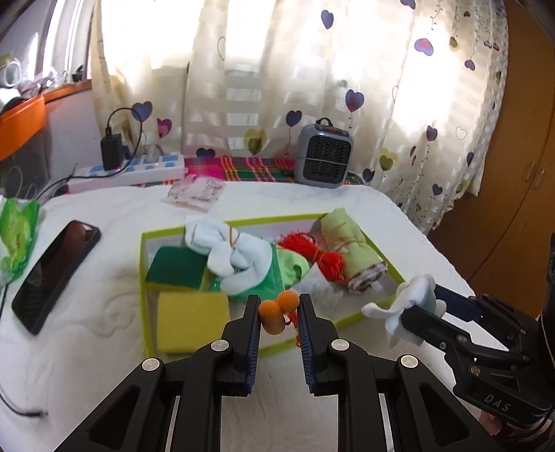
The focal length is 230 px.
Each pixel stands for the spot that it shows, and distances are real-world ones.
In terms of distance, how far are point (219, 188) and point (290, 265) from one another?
200mm

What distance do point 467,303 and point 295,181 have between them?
42.1 centimetres

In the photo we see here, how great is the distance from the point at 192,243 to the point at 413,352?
26.9 cm

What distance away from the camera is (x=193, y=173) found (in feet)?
1.448

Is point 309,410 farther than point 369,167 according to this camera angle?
No

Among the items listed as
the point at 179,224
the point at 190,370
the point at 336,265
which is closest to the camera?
the point at 190,370

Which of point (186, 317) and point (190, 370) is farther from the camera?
point (186, 317)

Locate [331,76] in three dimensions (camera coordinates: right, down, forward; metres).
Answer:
(0.133, -0.373, 0.464)

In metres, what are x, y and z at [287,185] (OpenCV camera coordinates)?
(0.020, -0.083, 0.459)

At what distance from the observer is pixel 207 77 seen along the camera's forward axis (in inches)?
14.56

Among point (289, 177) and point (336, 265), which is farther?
point (289, 177)

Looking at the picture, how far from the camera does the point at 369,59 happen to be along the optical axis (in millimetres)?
444

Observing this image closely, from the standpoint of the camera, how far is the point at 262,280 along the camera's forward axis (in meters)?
0.218

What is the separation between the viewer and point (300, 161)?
0.455 metres

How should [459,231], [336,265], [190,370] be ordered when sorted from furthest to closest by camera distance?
1. [459,231]
2. [336,265]
3. [190,370]

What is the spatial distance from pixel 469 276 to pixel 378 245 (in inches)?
33.89

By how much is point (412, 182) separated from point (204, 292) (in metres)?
0.962

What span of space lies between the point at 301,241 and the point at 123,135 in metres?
0.452

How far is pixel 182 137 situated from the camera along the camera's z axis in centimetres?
46.3

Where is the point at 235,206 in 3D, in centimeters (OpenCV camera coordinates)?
(-6.4, -3.0, 34.4)

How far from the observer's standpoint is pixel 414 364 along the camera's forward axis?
0.058 m

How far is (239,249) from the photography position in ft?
0.712

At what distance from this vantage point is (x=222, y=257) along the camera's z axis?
19.6 centimetres
